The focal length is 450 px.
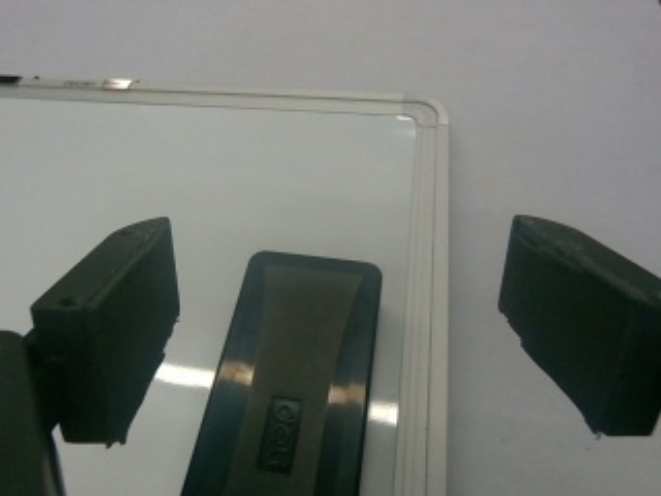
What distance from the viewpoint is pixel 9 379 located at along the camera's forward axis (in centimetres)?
5.8

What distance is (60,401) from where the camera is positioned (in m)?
0.068

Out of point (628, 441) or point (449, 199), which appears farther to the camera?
point (449, 199)

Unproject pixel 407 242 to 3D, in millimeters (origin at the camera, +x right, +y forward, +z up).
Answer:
(35, 207, 2)

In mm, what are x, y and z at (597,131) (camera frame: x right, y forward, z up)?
(148, 255, 65)

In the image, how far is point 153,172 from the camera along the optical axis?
24.0cm

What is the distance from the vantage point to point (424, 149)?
23.6 centimetres

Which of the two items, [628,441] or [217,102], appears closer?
[628,441]

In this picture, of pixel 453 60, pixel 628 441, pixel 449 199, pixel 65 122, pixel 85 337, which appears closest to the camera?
pixel 85 337

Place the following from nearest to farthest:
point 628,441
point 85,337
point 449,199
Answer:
point 85,337 < point 628,441 < point 449,199

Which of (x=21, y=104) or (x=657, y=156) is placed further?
(x=21, y=104)

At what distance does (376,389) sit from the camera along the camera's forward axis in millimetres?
171

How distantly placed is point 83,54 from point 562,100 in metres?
0.326

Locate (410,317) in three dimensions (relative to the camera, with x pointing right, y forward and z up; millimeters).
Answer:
(32, 185, -28)

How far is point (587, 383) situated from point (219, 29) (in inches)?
13.13

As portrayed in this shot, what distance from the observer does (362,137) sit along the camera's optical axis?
24.6 centimetres

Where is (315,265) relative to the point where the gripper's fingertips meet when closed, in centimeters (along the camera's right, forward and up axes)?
(-0.9, 5.2, 0.0)

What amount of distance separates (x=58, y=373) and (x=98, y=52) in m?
0.325

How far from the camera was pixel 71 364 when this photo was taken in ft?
0.218

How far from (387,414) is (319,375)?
3.9cm

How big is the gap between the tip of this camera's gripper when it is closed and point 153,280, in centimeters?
4.6

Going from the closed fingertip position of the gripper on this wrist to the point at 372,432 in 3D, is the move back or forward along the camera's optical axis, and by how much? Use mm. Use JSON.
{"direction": "forward", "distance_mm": 49}

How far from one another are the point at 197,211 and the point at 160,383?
0.087 metres

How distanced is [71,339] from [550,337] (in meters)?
0.084

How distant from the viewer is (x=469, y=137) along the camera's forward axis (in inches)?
10.08

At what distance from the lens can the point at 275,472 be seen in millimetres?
128

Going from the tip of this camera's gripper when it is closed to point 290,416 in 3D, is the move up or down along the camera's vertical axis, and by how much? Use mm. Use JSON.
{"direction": "down", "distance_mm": 45}
